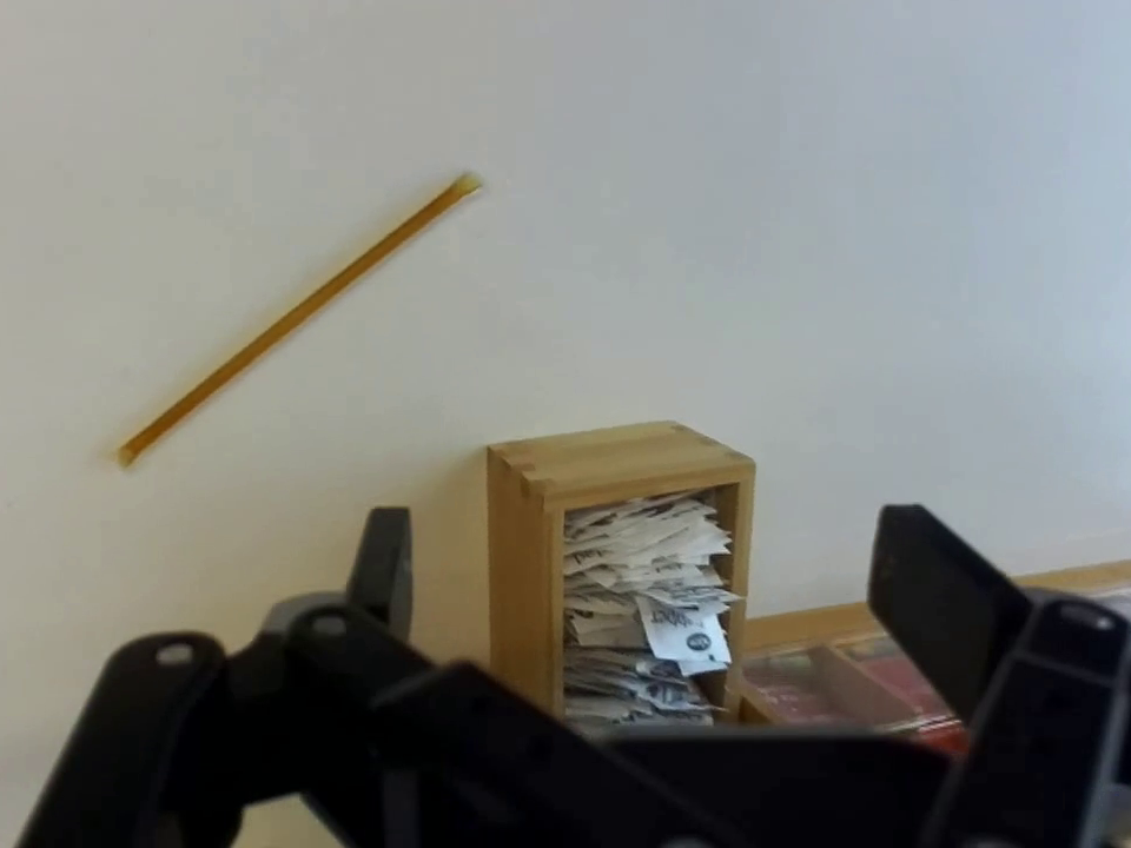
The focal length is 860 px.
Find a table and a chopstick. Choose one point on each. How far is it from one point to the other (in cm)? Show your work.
Table: pixel (18, 213), depth ~ 28.0 cm
Chopstick: pixel (298, 319), depth ~ 31.7 cm
Offset in the image plane ~ 8.8 cm
Depth offset = 31.7 - 28.0 = 3.7 cm
Total distance = sqrt(offset in the image plane**2 + depth offset**2) = sqrt(8.8**2 + 3.7**2) = 9.5 cm
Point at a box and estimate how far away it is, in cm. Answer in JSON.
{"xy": [614, 459], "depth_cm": 33.9}
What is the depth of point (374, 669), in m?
0.106
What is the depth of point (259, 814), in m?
0.370
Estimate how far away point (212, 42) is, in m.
0.284
